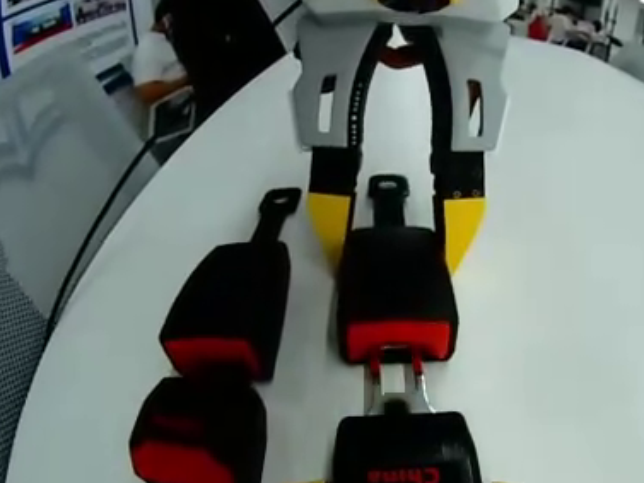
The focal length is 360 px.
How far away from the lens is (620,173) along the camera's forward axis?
0.278m

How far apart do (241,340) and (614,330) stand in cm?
19.2

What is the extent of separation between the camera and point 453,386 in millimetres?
141

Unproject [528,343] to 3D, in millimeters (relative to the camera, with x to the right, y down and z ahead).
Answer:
(101, 48, 151)

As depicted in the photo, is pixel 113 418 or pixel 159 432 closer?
pixel 159 432

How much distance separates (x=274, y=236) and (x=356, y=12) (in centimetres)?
14.1

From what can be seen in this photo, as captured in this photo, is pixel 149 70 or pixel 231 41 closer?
pixel 231 41

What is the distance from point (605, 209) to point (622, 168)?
0.117 metres

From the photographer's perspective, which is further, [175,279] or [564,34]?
[564,34]

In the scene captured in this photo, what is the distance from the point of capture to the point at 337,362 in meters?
0.160

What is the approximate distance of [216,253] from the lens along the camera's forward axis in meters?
0.190

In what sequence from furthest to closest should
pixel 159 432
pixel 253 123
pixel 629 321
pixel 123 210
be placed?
pixel 253 123, pixel 123 210, pixel 629 321, pixel 159 432

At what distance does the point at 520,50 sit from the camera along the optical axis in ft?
2.679

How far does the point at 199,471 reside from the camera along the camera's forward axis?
10.1 centimetres

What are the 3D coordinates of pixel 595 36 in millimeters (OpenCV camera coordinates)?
(3516, -3207, 3453)

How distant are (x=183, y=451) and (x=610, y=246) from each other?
278 mm

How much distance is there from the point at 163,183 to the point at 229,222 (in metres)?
0.127

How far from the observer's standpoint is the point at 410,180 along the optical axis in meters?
0.273

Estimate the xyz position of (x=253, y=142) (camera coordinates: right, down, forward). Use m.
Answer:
(-0.074, -0.105, 0.368)

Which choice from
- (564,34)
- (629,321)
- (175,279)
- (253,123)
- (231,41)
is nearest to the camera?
(629,321)

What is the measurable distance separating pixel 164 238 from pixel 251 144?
150 millimetres

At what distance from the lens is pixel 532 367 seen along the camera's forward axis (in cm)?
14.1

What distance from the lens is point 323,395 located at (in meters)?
0.148
